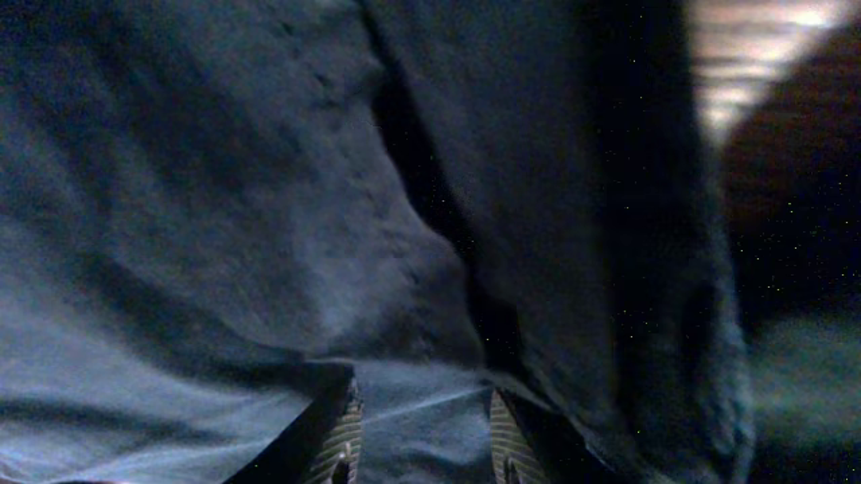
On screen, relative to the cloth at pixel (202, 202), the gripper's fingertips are lower.
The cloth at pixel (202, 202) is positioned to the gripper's left.
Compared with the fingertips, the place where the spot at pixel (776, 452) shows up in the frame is lower.
